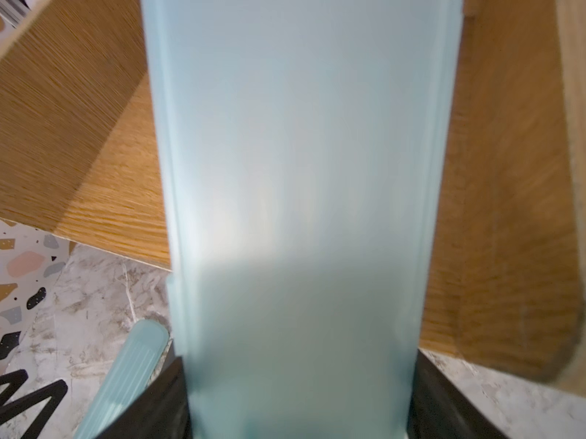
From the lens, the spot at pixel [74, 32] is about 8 inches away.
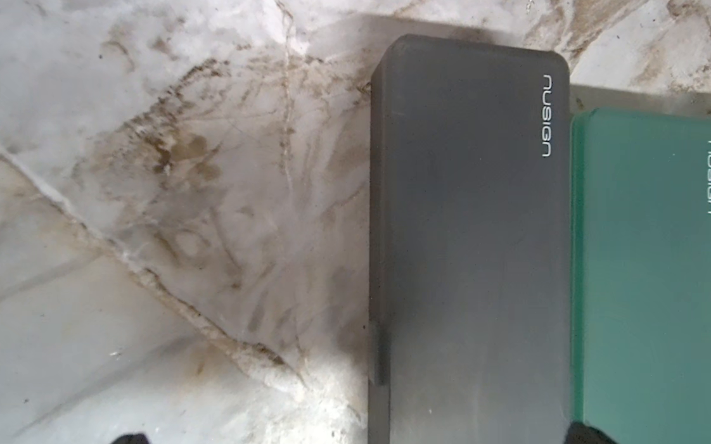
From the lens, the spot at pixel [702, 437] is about 6 inches away.
